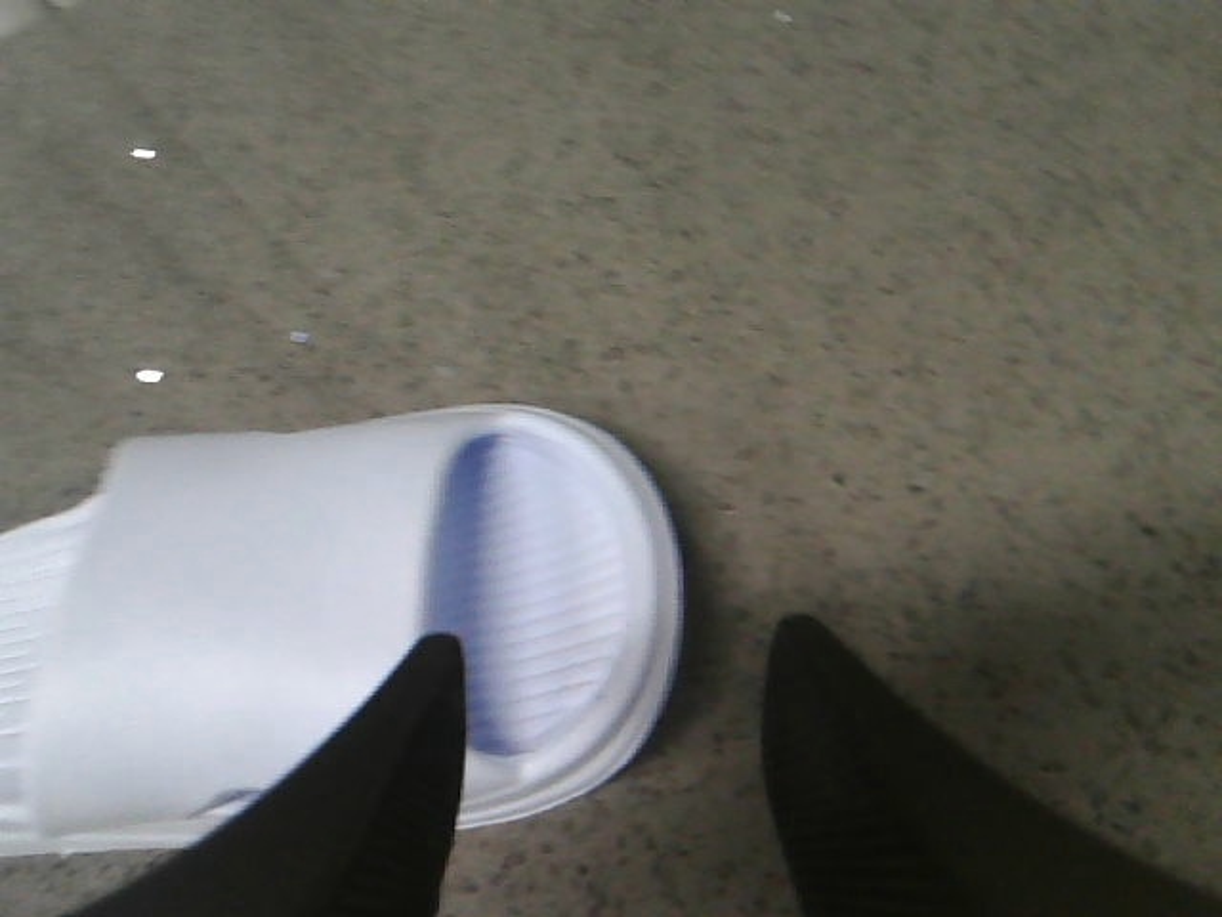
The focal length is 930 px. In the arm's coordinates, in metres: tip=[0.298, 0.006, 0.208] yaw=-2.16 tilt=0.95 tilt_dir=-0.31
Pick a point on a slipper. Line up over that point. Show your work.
Slipper: at (205, 616)
Spot straight below the gripper: (783, 803)
Error right in the image ≈ -0.101 m
Error up in the image ≈ 0.036 m
Image right, in the arm's axes = (cos(yaw), sin(yaw)) = (cos(-2.16), sin(-2.16)) = (-0.556, -0.831)
Image up, in the arm's axes = (-sin(yaw), cos(yaw)) = (0.831, -0.556)
Move = error right × image right + error up × image up = -0.101 × (-0.556, -0.831) + 0.036 × (0.831, -0.556) = (0.086, 0.064) m
Goal = tip + move = (0.298, 0.006) + (0.086, 0.064) = (0.384, 0.070) m
Distance to move = √(0.086² + 0.064²) = 0.107 m
Already lined up (within 0.02 m)? 0.107 ≥ 0.02, so no
